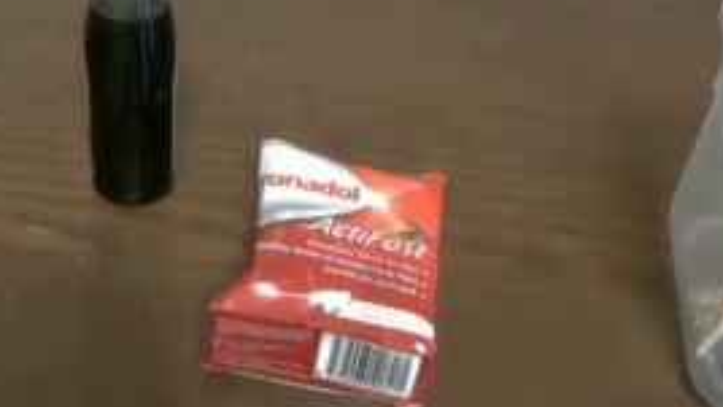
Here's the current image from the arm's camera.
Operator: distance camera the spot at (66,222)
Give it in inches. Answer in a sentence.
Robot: The camera is separated from the spot at (66,222) by 12.7 inches.
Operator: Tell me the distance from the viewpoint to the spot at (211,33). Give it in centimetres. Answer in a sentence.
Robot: Relative to the camera, the spot at (211,33) sits at a depth of 42.5 centimetres.
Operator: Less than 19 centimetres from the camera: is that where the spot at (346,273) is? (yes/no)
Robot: no
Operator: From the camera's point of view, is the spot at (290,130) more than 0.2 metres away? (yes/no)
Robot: yes
